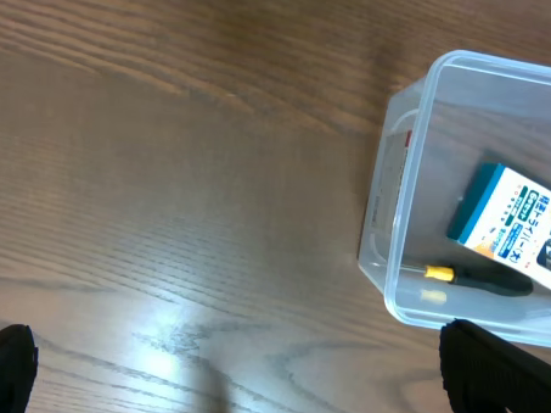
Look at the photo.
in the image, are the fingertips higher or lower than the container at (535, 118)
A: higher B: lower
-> B
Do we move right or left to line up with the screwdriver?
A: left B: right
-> B
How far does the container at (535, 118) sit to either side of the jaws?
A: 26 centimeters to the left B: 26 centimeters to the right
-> B
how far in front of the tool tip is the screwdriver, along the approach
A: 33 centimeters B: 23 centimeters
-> B
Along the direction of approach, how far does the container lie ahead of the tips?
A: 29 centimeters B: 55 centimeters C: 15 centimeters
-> A
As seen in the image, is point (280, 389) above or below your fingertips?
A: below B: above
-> A
